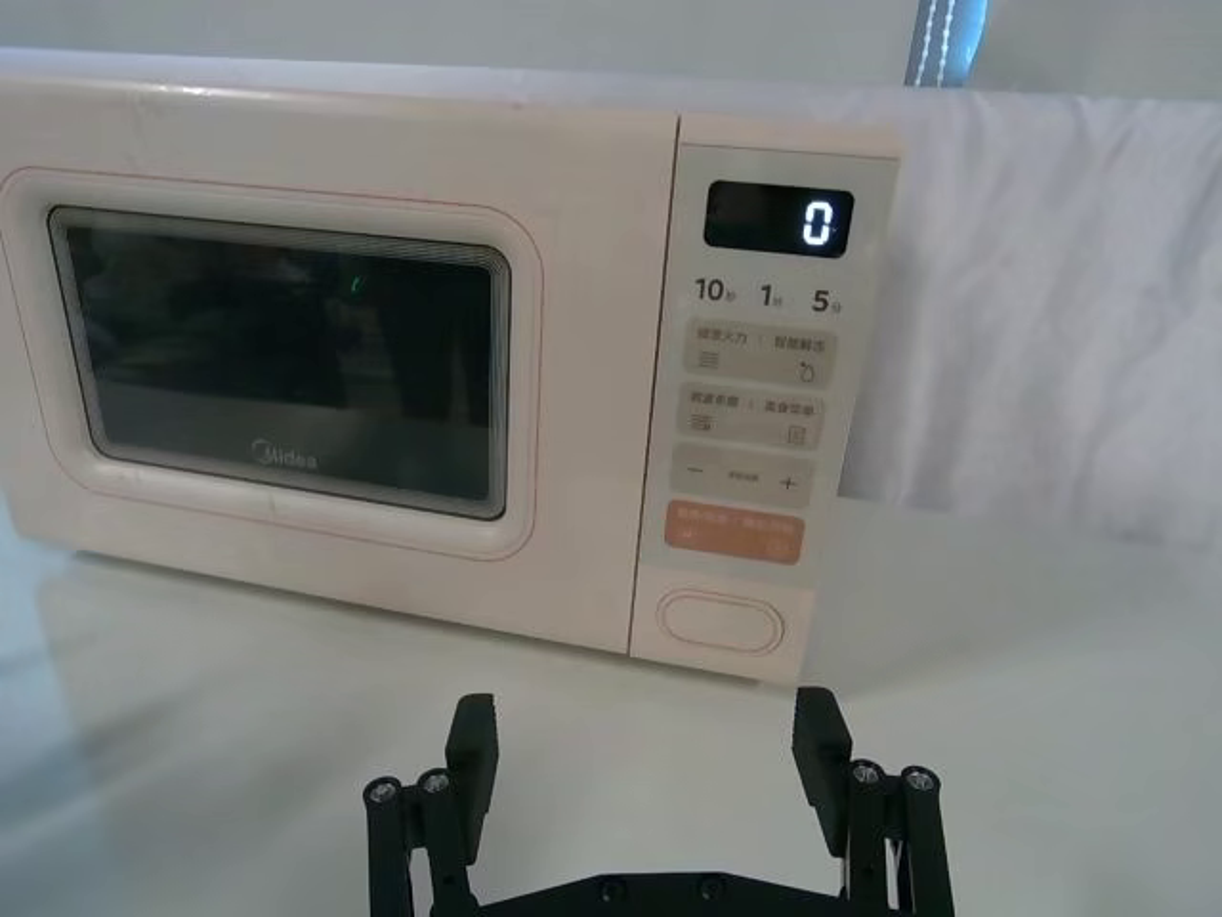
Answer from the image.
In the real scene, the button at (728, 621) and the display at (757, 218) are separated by 18 centimeters, point to point.
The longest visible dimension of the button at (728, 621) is 6 centimeters.
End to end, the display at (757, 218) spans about 5 centimeters.
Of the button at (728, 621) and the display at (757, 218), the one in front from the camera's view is the display.
